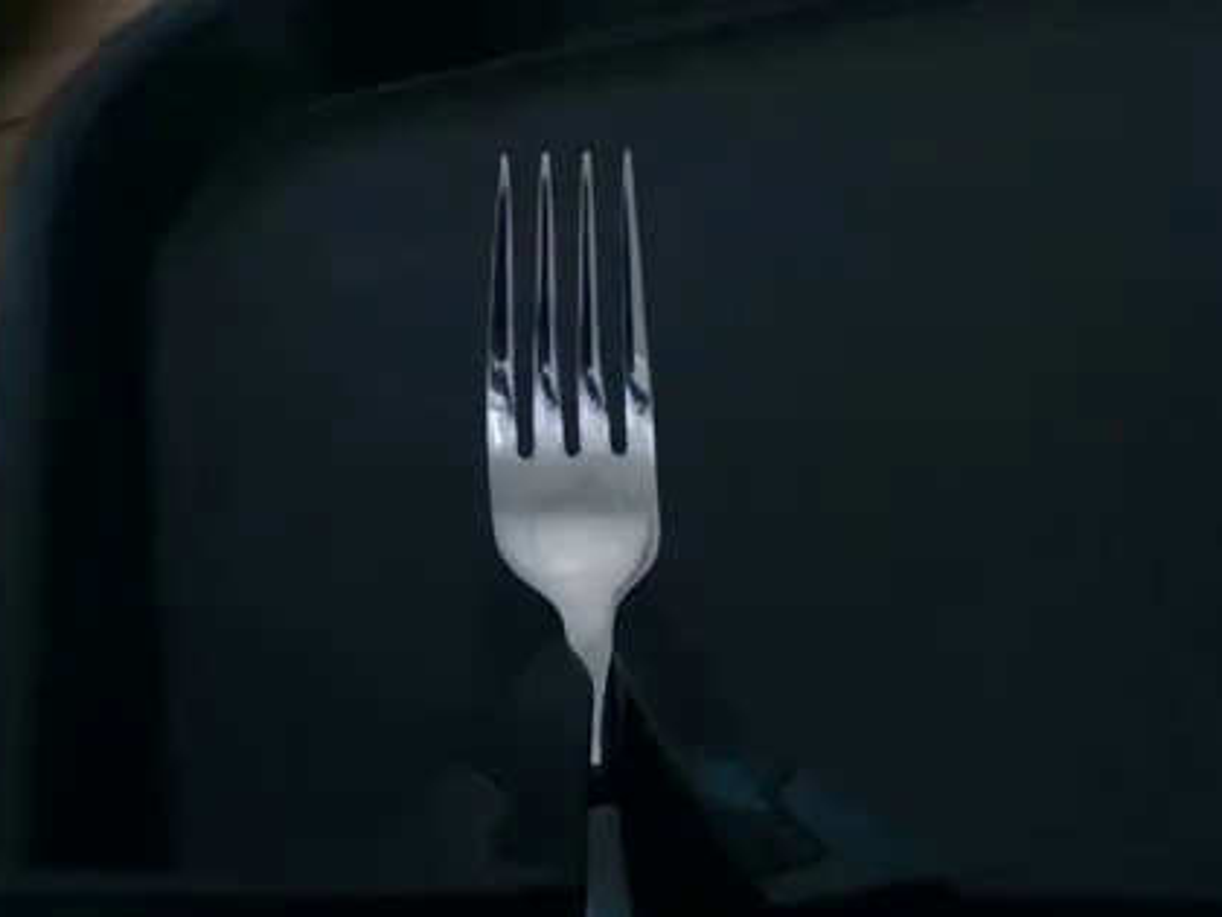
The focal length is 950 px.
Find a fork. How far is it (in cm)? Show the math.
Location: (571, 493)
Edges: (491, 464), (653, 455)
Size in pixels = √((653 − 491)² + (464 − 455)²) = 162 px
Actual size ≈ 2.1 cm
Distance = focal length × actual size / size in pixels = 950 × 2.1 / 162 = 12.3 cm
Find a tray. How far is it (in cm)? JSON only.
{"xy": [1037, 615], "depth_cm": 13.1}
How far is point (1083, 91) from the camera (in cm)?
16.7
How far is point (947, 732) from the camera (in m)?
0.126
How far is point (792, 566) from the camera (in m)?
0.136
